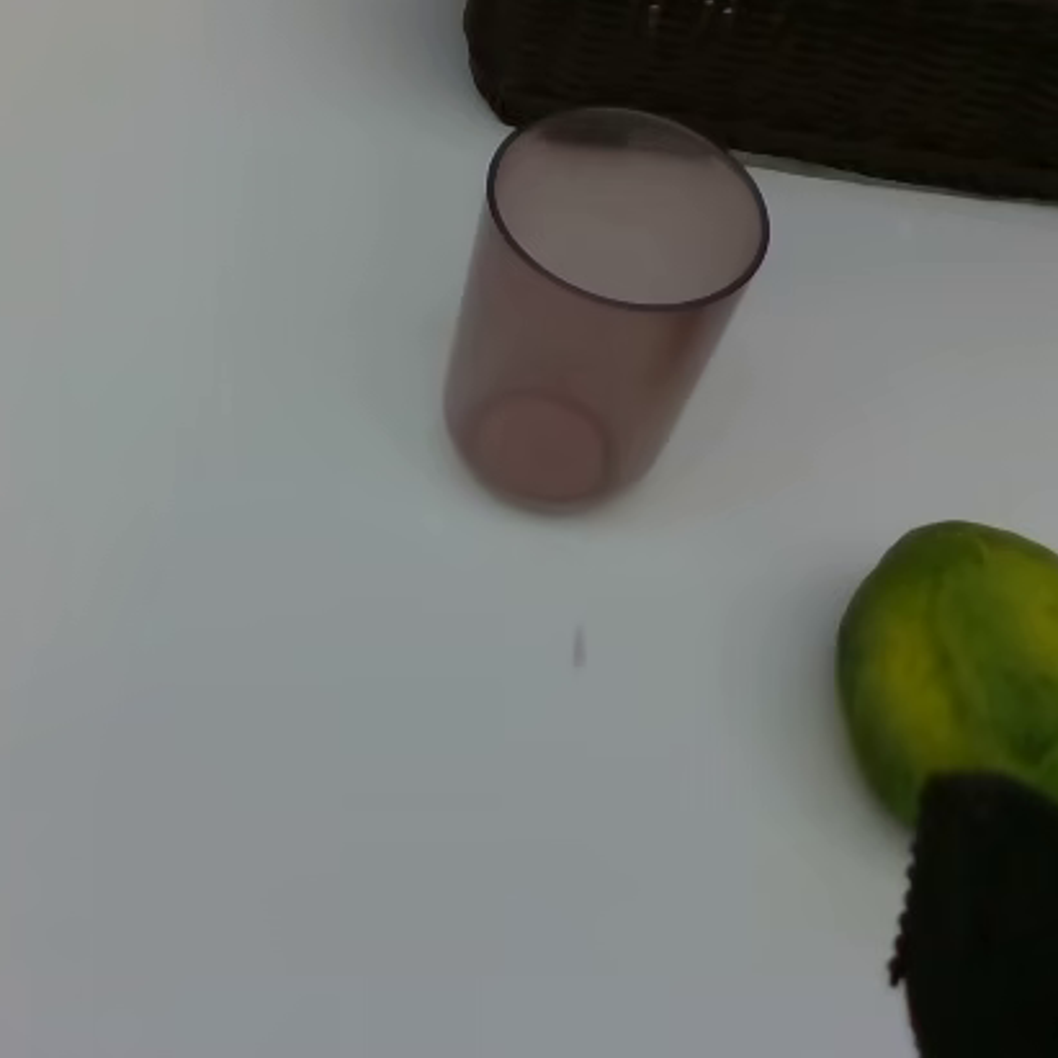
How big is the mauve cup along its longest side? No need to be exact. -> 11 centimeters
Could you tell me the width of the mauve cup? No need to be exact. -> 6 centimeters
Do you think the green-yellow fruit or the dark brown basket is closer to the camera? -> The green-yellow fruit
